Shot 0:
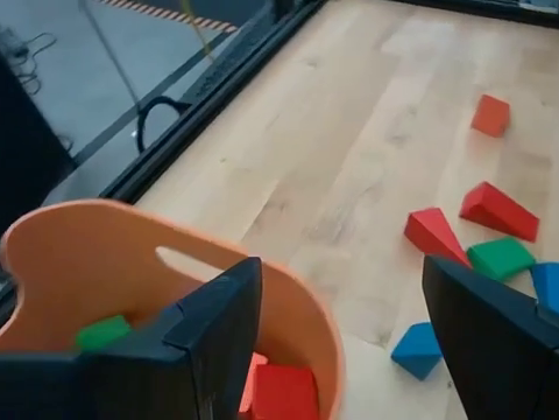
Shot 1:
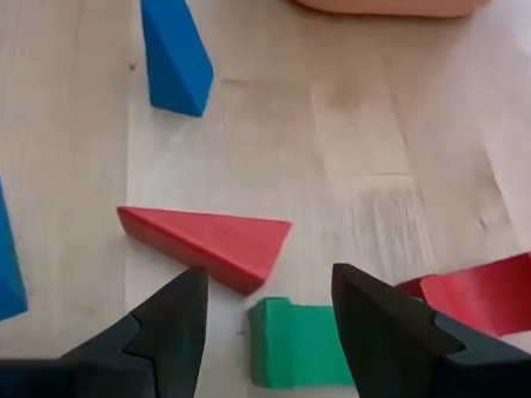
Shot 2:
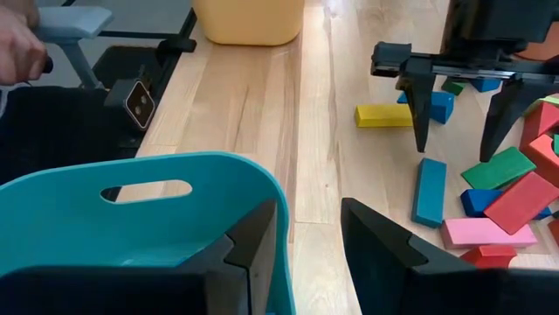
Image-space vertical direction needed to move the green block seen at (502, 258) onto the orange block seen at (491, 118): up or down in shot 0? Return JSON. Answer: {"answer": "up"}
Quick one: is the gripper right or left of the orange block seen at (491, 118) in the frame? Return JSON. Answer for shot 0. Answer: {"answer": "left"}
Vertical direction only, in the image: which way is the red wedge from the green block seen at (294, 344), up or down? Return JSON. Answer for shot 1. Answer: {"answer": "up"}
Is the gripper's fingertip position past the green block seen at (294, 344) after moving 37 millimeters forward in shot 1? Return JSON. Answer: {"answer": true}
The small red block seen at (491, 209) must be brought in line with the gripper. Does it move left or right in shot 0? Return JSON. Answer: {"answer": "left"}
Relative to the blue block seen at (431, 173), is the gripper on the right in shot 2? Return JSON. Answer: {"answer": false}
